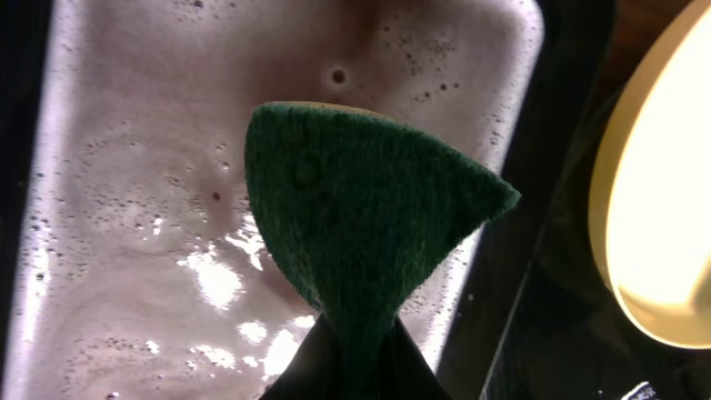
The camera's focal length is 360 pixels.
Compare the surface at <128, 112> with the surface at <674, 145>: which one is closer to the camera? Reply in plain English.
It's the surface at <128, 112>.
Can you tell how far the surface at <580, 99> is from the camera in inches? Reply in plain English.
Maybe 5.1 inches.
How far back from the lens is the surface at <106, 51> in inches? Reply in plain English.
5.0 inches from the camera.
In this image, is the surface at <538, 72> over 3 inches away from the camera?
yep
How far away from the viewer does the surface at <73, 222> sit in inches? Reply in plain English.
I'd estimate 5.3 inches.
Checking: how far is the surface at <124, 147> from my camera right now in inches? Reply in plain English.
Roughly 5.2 inches from the viewpoint.
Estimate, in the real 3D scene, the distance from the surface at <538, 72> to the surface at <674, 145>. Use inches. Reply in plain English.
Roughly 3.2 inches in a straight line.
